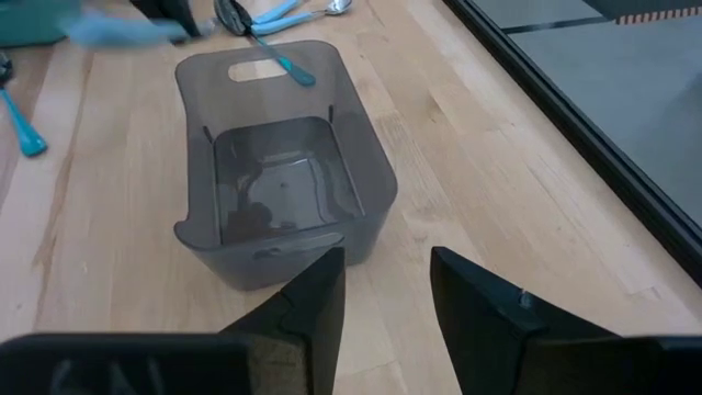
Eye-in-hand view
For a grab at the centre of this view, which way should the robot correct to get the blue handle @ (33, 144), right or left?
left
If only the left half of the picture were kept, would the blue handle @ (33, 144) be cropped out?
no
